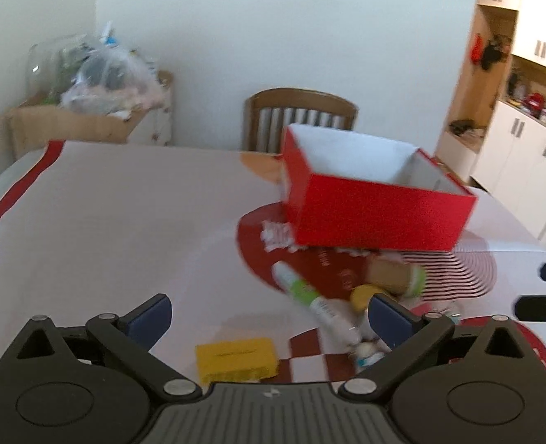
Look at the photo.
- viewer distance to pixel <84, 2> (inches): 28.8
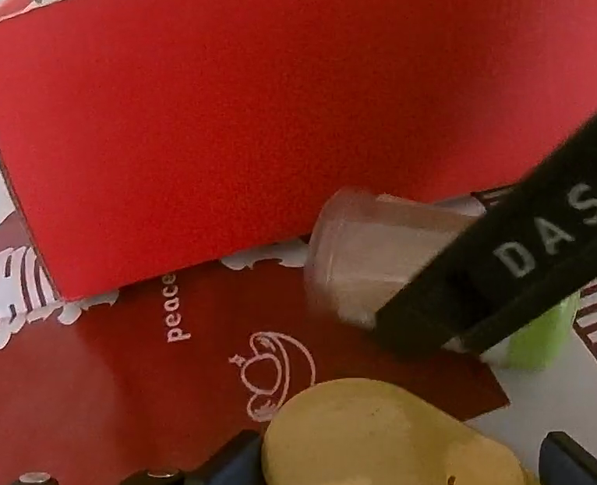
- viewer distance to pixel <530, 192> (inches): 3.1
